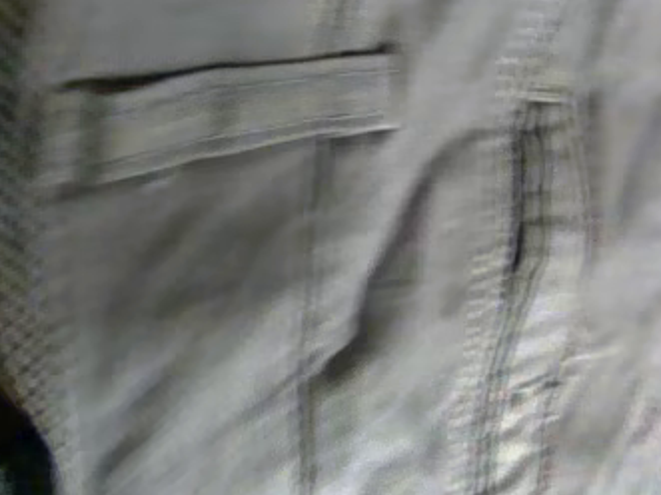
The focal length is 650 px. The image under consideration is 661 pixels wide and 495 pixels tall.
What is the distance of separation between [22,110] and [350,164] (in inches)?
2.12

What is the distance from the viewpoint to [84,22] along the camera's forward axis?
85mm

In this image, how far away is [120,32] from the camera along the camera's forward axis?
8.8 centimetres

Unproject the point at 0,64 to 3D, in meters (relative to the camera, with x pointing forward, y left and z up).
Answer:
(0.081, 0.040, 0.022)

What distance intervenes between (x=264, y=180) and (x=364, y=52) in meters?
0.030

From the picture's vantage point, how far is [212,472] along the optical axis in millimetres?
112

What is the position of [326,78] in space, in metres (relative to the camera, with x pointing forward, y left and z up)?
(0.110, 0.001, 0.029)

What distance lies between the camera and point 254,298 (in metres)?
0.109

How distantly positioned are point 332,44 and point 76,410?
0.070m

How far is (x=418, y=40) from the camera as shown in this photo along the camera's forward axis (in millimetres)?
121

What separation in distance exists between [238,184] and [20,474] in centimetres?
5.1

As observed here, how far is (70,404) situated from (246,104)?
0.051 meters

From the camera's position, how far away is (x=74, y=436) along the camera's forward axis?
0.314ft

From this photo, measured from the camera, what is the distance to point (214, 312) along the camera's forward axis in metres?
0.105

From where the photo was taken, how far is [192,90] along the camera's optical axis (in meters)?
0.096

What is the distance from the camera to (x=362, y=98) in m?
0.115

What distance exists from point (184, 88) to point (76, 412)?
0.161 ft

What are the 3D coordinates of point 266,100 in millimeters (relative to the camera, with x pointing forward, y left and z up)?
(105, 10, 24)
